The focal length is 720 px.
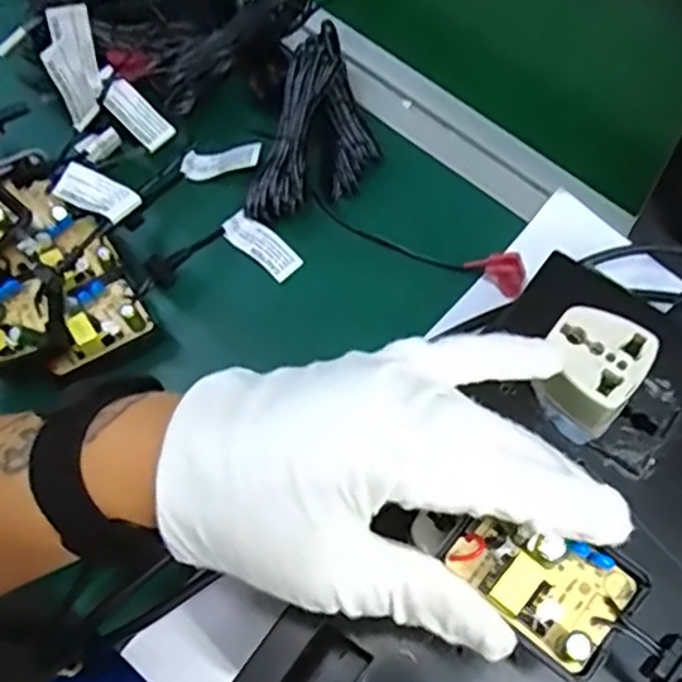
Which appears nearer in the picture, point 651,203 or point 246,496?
point 246,496

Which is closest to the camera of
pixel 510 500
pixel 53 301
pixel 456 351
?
pixel 510 500

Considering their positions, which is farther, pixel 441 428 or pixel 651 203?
pixel 651 203

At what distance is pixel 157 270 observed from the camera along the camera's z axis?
373 millimetres

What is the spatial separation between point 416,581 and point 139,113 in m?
0.311

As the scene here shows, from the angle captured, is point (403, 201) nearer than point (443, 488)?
No

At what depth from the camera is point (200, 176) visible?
1.383 feet

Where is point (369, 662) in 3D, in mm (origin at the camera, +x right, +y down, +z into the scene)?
(10, 117, 250)

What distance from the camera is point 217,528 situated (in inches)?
8.52

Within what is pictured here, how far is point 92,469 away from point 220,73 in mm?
261

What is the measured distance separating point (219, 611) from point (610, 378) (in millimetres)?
193

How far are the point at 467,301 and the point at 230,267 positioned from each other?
13.3cm

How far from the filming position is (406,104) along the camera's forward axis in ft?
1.458

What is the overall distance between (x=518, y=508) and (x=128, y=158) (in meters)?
0.309

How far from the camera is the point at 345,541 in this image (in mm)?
201

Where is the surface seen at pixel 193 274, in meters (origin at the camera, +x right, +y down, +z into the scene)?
(-0.078, -0.034, 0.400)

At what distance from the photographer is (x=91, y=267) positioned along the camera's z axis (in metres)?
0.380

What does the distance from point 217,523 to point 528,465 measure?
0.309 ft

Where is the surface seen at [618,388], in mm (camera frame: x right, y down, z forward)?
(101, 17, 255)

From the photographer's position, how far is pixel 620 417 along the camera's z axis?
281 mm

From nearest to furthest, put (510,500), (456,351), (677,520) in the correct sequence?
(510,500)
(456,351)
(677,520)

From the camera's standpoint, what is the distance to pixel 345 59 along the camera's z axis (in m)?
0.434

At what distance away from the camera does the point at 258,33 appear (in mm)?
407
